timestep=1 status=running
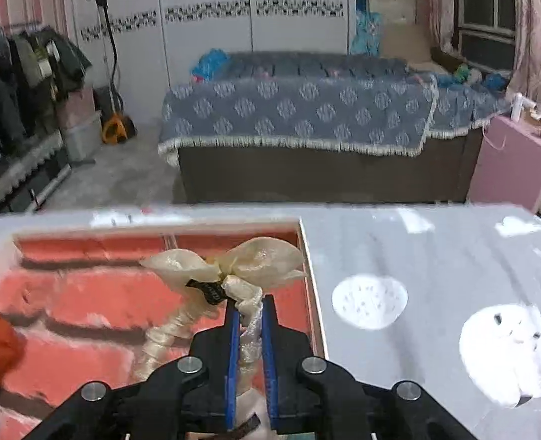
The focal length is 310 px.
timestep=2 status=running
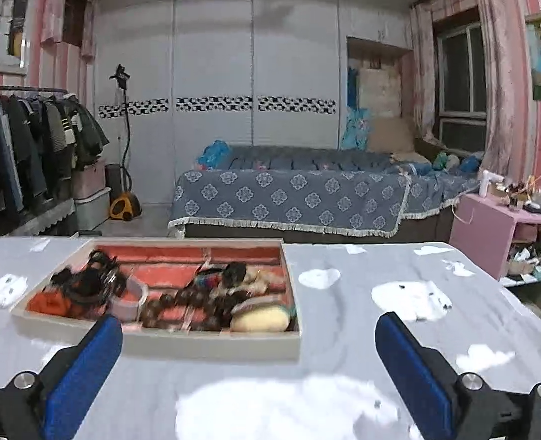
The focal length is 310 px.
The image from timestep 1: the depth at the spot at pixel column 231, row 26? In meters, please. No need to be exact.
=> Roughly 2.7 metres.
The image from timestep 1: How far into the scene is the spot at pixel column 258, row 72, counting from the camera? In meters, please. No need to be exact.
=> Roughly 2.3 metres.
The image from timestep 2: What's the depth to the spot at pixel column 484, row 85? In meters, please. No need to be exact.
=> Roughly 2.2 metres.
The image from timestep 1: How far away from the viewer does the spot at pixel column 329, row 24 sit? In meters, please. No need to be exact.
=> Roughly 2.7 metres.
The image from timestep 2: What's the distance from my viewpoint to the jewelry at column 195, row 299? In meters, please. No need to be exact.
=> Roughly 0.4 metres.
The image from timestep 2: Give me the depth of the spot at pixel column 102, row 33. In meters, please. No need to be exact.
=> Roughly 2.9 metres.
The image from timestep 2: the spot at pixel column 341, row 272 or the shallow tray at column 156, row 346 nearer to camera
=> The shallow tray at column 156, row 346.
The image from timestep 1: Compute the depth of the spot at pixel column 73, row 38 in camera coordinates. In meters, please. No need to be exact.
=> Roughly 2.4 metres.
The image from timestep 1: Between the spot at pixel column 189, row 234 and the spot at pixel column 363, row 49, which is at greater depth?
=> The spot at pixel column 363, row 49.
